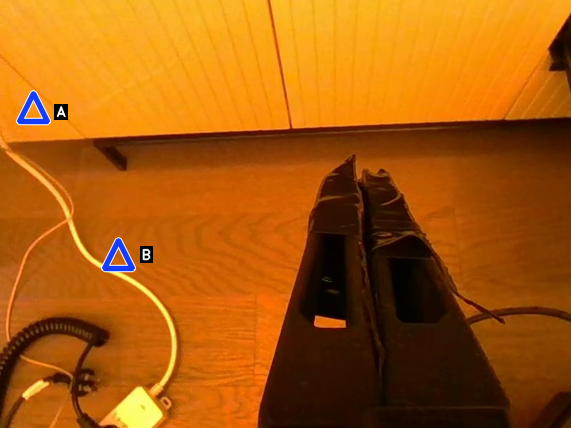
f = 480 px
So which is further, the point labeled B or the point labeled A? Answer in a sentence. The point labeled B is further away.
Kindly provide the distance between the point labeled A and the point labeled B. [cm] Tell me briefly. Roughly 27.3 cm.
